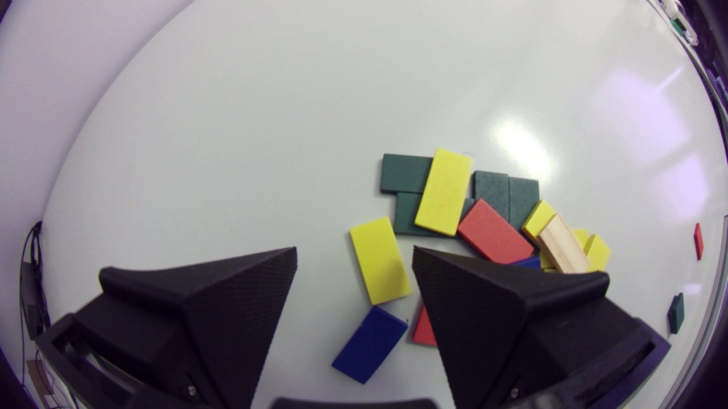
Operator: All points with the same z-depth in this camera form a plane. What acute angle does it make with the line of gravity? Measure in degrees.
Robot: 77
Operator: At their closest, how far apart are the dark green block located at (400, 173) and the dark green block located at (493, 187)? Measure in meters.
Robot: 0.024
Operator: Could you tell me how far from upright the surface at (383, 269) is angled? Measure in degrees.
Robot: 89
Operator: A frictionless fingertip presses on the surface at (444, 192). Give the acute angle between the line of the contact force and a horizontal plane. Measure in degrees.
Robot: 88
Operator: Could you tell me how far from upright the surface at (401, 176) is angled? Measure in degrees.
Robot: 89
